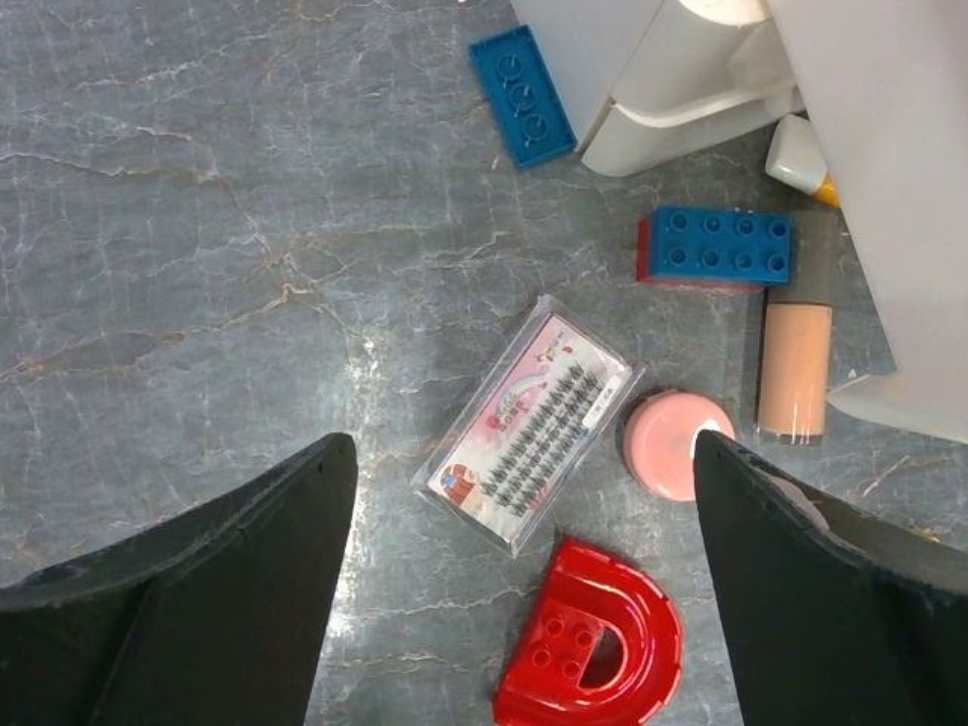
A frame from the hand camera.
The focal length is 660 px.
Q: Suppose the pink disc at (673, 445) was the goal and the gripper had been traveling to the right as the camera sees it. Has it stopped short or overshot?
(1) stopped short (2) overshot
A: 1
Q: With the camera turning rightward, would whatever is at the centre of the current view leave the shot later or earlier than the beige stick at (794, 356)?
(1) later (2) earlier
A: 2
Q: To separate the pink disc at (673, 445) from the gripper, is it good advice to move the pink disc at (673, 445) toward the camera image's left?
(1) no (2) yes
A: 1
